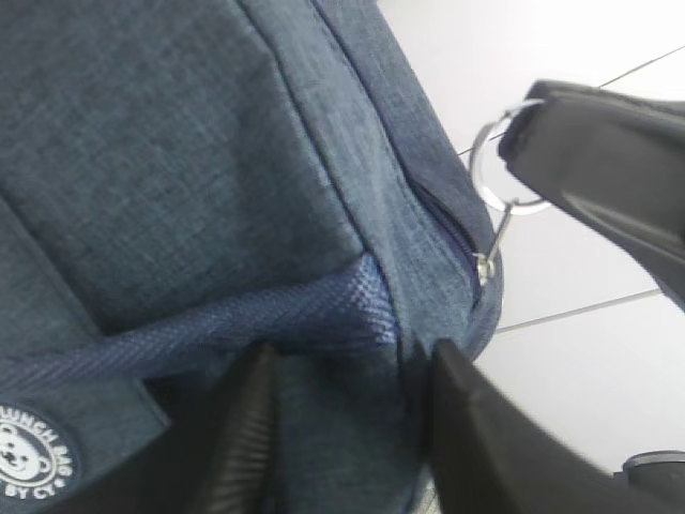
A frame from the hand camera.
What lateral and vertical jog brings the TCP onto the line toward the handle strap @ x=214, y=328? -> 29 millimeters to the left; 19 millimeters up
